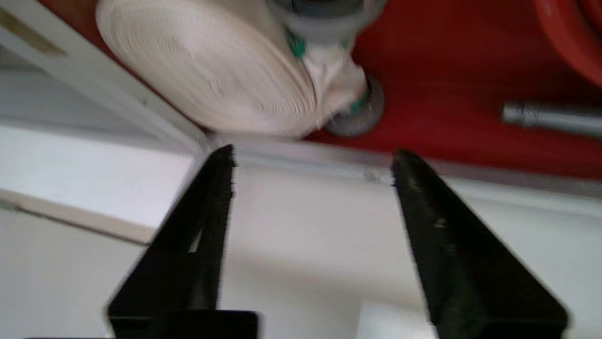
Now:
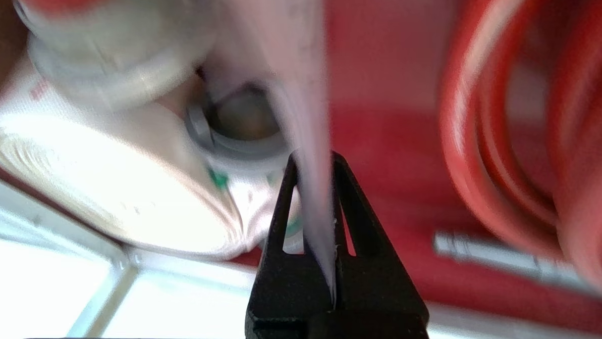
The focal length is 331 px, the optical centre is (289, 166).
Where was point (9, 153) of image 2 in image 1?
[121, 37]
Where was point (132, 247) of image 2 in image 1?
[215, 133]
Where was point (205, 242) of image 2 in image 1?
[281, 119]
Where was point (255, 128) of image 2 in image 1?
out of view
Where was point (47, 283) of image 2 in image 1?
[148, 170]
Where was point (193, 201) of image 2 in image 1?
[275, 70]
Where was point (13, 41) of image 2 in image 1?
out of view
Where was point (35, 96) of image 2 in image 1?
out of view
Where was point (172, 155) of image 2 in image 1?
[257, 23]
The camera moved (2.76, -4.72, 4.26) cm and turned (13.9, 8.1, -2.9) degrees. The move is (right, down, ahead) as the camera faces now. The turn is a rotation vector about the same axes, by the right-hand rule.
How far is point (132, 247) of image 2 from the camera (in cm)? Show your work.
Match in image 1: (215, 133)
Lens distortion: small
With the camera's turn undone = (215, 133) rotated by (-13.9, -8.1, 2.9) degrees = (163, 209)
Disparity in y = 209 - 247 = -38 px
Pixels from centre = 209 - 166 = 43 px
Depth = (focal length * move down - pixels from centre * move ahead) / disparity = (331 * (-4.72) - 43 * 4.26) / (-38) = (-1562.32 - 183.18) / (-38) = -1745.5 / (-38) = 45.9 cm
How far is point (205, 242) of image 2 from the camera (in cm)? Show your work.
Match in image 1: (281, 119)
Lens distortion: small
With the camera's turn undone = (281, 119) rotated by (-13.9, -8.1, 2.9) degrees = (234, 198)
Disparity in y = 198 - 242 = -44 px
Pixels from centre = 198 - 166 = 32 px
Depth = (focal length * move down - pixels from centre * move ahead) / disparity = (331 * (-4.72) - 32 * 4.26) / (-44) = (-1562.32 - 136.32) / (-44) = -1698.64 / (-44) = 38.6 cm
